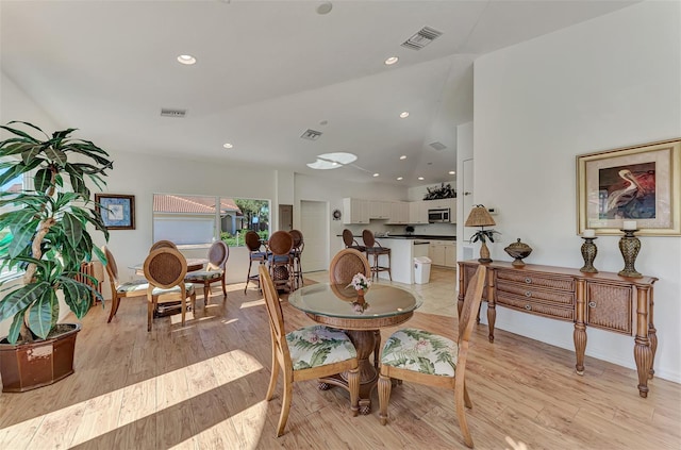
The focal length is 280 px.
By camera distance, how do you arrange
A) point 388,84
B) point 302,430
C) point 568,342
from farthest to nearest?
point 388,84 → point 568,342 → point 302,430

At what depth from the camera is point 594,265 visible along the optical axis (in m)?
2.69

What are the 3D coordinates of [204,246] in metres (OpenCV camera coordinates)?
(-2.86, 0.45, 5.89)

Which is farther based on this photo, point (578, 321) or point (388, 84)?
point (388, 84)

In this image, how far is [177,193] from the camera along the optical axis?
554 cm

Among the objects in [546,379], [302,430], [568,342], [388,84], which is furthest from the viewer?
[388,84]

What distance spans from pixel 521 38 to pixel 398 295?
10.2 feet

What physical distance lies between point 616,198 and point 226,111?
185 inches

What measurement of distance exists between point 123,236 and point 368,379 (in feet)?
17.0

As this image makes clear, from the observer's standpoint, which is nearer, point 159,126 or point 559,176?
point 559,176

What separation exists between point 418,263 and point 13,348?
5.69 meters

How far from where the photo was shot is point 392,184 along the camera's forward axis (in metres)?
9.26

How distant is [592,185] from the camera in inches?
105

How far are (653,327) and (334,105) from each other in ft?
14.3

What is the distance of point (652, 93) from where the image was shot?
236cm

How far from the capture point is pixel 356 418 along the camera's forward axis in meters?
1.83

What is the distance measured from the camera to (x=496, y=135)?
3377 mm

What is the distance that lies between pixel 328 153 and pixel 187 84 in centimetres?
346

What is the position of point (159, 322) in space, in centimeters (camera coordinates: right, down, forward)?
(-241, 130, 371)

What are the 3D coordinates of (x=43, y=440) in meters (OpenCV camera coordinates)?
(-1.77, 1.28, 1.66)

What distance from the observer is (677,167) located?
2.25m

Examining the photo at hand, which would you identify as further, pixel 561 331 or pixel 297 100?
pixel 297 100

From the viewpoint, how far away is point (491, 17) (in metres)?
2.70
